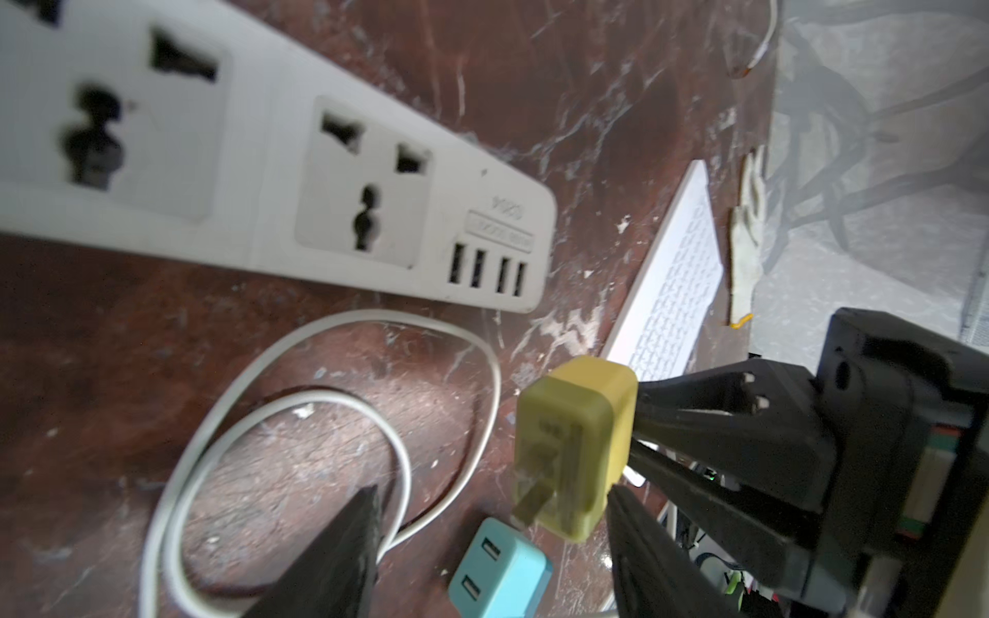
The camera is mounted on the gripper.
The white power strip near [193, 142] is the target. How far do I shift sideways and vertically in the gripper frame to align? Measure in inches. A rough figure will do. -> It's 2in to the left and 3in up.
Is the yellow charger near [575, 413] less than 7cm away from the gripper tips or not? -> yep
